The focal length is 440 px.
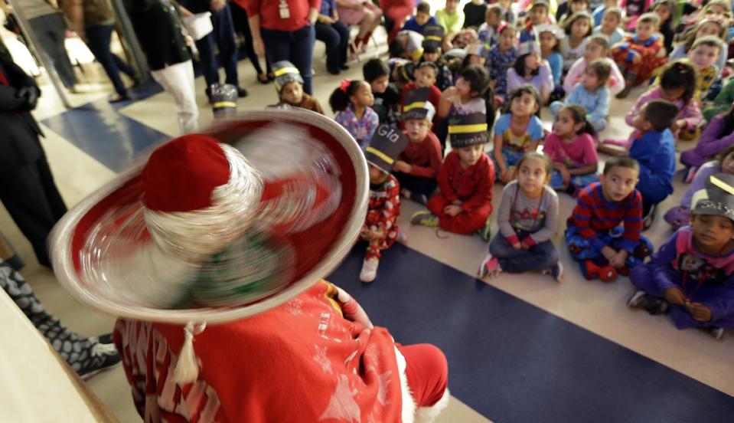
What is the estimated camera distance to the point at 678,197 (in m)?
2.92

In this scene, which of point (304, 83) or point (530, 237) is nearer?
point (530, 237)

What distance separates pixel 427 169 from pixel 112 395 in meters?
2.14

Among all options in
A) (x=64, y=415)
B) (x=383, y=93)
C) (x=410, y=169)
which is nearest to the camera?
(x=64, y=415)

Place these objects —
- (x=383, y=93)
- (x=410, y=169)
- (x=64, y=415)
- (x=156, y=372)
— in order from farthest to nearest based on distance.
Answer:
1. (x=383, y=93)
2. (x=410, y=169)
3. (x=156, y=372)
4. (x=64, y=415)

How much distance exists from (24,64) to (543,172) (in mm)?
5704

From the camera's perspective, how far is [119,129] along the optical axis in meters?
4.01

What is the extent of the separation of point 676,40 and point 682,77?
7.32ft

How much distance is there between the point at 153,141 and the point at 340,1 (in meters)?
2.91

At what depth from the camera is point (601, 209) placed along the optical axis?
2.38 m

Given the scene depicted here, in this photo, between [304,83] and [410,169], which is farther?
[304,83]

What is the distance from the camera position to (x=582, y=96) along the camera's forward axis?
356 centimetres

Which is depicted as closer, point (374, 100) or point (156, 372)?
point (156, 372)

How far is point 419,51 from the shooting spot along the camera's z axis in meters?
4.15

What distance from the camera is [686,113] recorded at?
3383 millimetres

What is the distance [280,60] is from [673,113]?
2.78 meters

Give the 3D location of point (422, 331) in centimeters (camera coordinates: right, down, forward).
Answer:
(27, 59, 214)

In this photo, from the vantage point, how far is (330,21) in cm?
483

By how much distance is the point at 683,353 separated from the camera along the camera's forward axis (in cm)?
198

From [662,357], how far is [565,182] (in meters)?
1.32

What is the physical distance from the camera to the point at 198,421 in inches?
32.2

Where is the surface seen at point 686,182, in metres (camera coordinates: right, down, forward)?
(2.21, -0.20, 3.02)

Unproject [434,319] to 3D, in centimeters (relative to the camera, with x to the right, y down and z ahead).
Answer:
(34, 54, 220)
